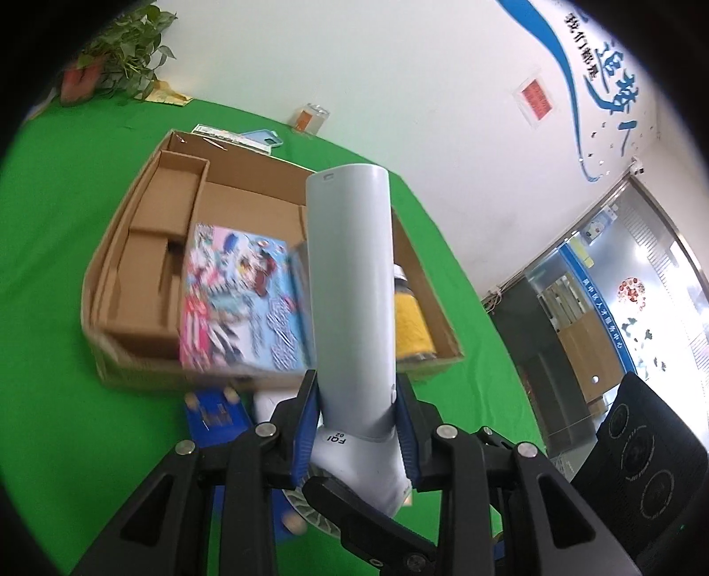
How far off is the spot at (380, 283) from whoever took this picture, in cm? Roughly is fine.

about 10 centimeters

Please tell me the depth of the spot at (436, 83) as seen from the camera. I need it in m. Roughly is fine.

about 0.74 meters

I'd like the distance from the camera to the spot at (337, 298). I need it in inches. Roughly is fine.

about 4 inches

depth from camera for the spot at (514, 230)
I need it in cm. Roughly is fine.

about 169 centimeters

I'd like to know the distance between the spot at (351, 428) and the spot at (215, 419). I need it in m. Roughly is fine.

about 0.16 meters

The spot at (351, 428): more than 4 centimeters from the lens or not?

yes

